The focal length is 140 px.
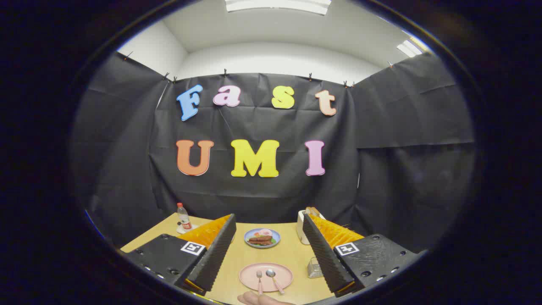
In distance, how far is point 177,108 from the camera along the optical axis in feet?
2.815

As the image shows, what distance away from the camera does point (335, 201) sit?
97.5 centimetres

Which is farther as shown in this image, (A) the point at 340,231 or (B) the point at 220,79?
(B) the point at 220,79

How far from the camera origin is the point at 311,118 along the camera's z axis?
3.293 feet

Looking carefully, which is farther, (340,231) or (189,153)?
(189,153)

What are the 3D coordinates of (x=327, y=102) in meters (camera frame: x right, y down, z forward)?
(0.448, -0.517, 1.028)

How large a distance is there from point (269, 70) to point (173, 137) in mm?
1049

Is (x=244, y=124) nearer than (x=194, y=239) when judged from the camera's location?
No

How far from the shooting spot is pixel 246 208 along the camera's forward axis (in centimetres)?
90.5

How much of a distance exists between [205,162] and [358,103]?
1382mm

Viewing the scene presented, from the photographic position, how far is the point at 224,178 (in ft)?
2.951

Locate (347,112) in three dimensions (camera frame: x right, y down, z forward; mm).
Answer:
(639, -440, 1031)

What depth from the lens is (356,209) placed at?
3.002 ft

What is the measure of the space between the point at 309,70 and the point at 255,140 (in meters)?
0.962

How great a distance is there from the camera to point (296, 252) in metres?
0.494

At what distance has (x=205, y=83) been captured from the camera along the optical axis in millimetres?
895

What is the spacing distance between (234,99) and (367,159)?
1167mm
